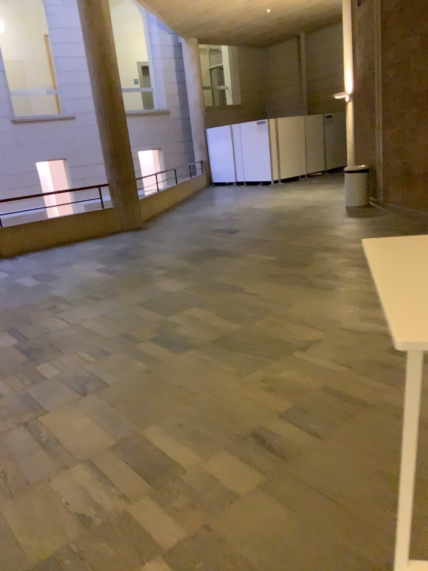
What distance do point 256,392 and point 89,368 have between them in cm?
127

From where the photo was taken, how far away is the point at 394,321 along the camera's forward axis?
2.10 ft

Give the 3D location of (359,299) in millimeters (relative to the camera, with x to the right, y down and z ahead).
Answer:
(1288, 173, 4168)

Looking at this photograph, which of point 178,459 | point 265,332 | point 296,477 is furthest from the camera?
point 265,332

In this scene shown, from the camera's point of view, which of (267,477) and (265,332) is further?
(265,332)

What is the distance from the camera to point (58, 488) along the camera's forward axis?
7.11ft

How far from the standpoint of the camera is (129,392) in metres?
2.96

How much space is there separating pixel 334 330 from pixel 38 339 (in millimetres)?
2464

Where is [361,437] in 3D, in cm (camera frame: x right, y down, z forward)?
(72, 77, 231)

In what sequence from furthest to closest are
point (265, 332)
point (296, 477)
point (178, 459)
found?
point (265, 332), point (178, 459), point (296, 477)

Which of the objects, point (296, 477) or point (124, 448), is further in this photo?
point (124, 448)

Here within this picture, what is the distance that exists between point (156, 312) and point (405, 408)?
3364 mm

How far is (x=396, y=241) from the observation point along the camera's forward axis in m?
1.08

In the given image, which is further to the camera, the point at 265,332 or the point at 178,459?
the point at 265,332

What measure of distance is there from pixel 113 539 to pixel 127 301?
3.06 m

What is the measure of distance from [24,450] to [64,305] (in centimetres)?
250

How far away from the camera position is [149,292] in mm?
4977

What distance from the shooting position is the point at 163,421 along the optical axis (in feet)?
8.59

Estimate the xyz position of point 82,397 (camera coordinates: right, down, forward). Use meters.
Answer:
(-0.82, 0.74, 2.98)

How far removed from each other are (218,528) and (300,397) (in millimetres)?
1038

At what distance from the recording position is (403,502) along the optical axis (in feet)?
4.11

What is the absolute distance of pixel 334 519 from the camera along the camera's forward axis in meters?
1.83

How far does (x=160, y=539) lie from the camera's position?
183 cm
